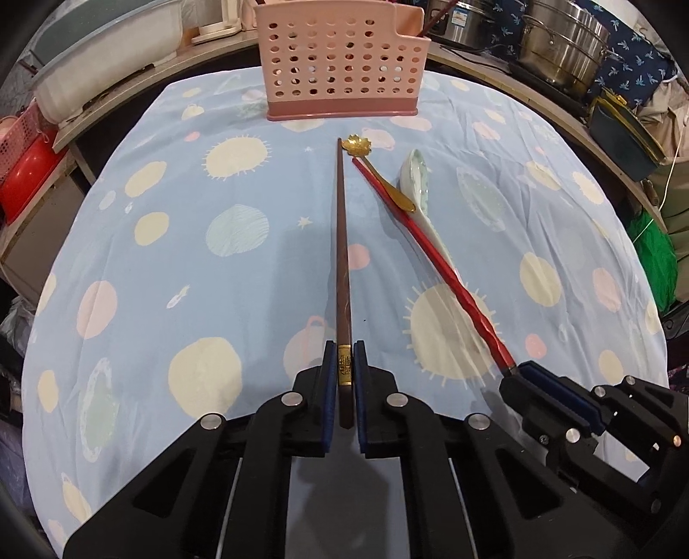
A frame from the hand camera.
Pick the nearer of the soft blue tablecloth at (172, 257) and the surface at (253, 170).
I'd say the soft blue tablecloth at (172, 257).
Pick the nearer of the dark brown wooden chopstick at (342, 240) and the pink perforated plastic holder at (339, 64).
I'd say the dark brown wooden chopstick.
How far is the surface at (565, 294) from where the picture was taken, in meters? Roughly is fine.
That's 0.16 m.
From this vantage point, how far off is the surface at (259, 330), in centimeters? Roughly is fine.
14 cm or so.
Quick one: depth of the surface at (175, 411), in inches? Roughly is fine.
It's about 4 in away.
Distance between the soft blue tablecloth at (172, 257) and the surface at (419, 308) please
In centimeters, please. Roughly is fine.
roughly 17 cm
